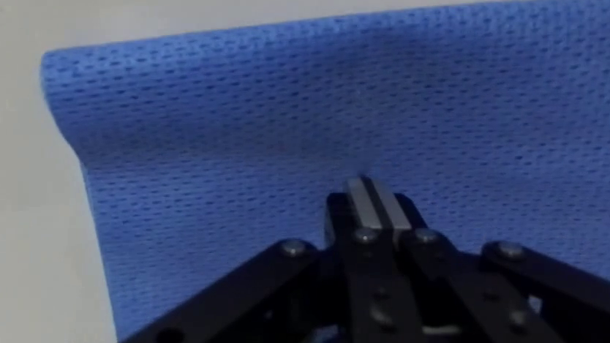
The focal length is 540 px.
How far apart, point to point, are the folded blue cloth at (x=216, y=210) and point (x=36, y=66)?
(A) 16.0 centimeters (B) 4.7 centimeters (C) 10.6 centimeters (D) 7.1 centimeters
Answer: (D)
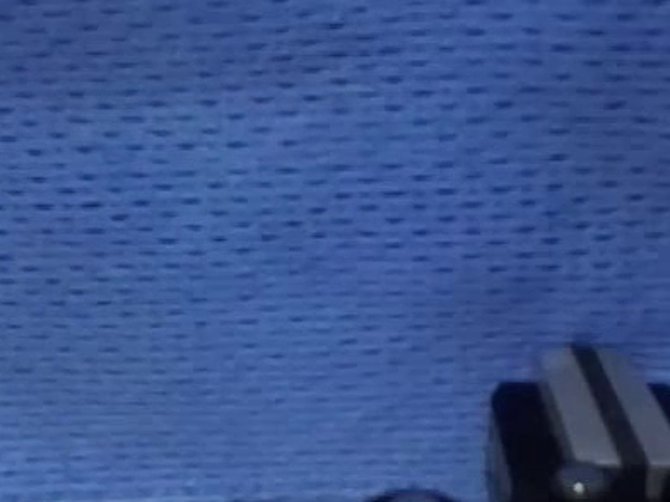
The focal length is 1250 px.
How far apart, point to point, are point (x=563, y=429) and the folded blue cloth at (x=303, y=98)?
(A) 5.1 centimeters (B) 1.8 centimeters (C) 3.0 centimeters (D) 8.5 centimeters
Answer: (A)
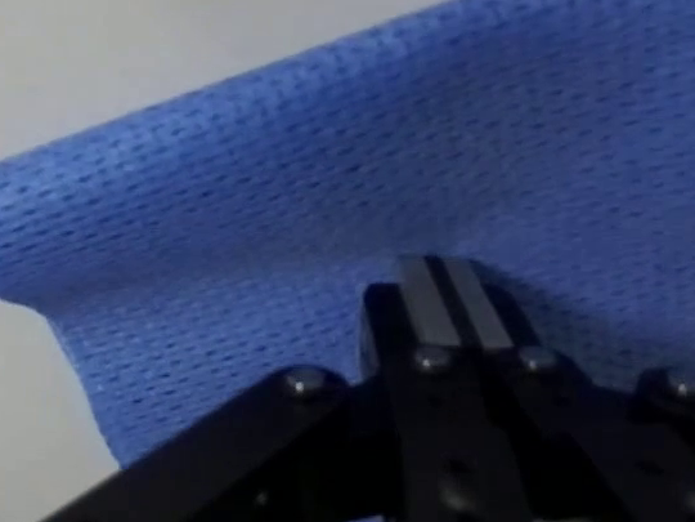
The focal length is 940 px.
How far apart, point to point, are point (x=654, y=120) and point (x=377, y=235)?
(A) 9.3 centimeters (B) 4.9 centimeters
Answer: (B)
